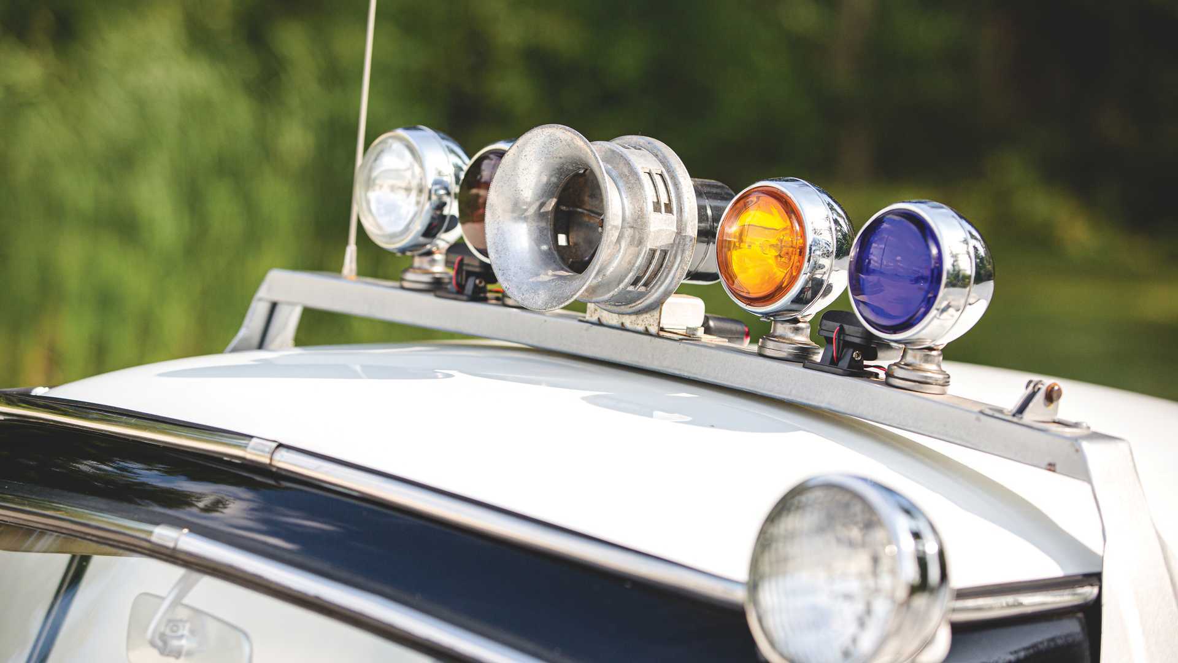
Q1. what is distance of the orange lens at pixel (761,247) to the camera
A1. 1.55 meters

Q2. Find the distance between the clear glass lens at pixel (391,191) and the camera.
A2. 1.89 meters

Q3. How distant is the blue glass lens at pixel (896,271) from the clear glass lens at pixel (391,191)?
A3. 0.65 meters

Q4. Depth reading at the spot at (980,422)?
A4. 1.39 meters

Q5. How far does the camera sit from the spot at (394,461)?
A5. 1.35 meters

Q6. What distance separates the blue glass lens at pixel (896,271) from the camera?
A6. 1.46 meters

Q7. the spot at (502,222) vs the spot at (156,445), which is further away
A7. the spot at (502,222)

